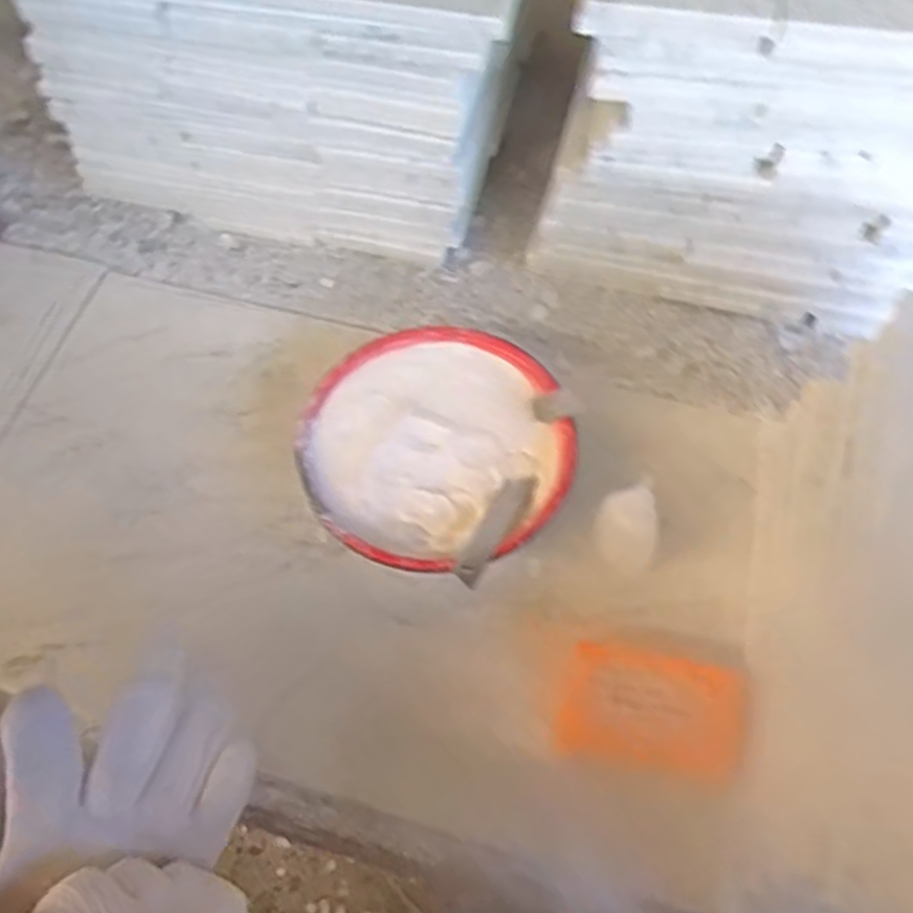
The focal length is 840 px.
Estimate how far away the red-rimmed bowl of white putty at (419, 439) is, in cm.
54.3
